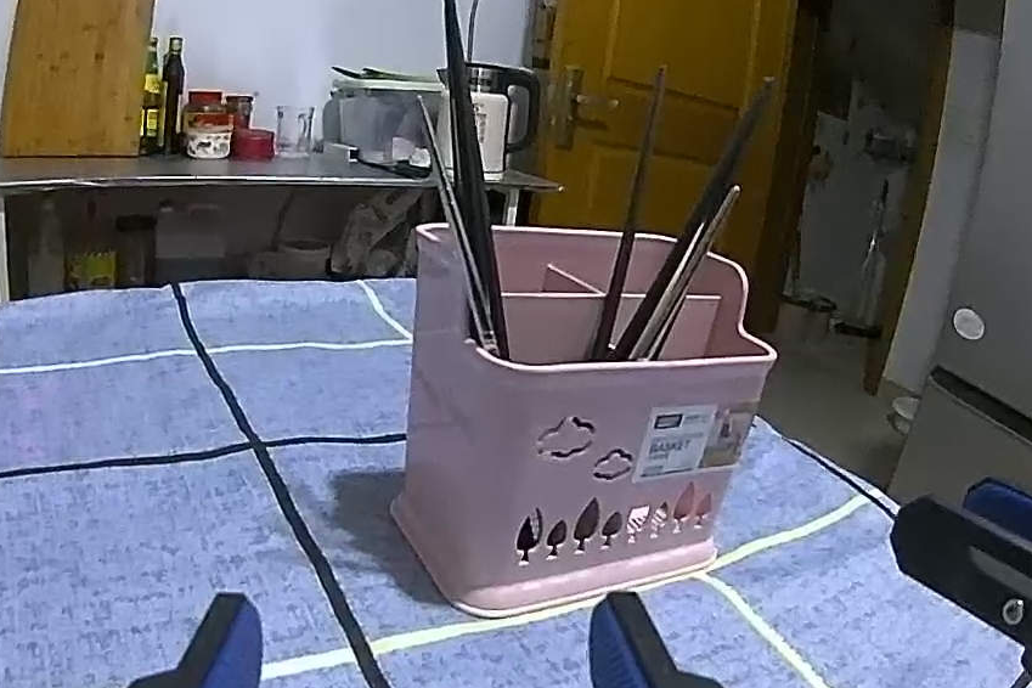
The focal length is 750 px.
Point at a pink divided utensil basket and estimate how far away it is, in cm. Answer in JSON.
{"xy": [556, 478], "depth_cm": 28.5}
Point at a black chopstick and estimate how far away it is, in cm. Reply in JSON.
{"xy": [711, 197], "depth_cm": 26.8}
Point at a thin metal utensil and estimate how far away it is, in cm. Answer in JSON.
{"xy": [624, 252], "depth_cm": 31.0}
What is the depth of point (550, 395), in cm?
26.4
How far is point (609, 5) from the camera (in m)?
1.479
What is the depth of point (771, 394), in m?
2.607
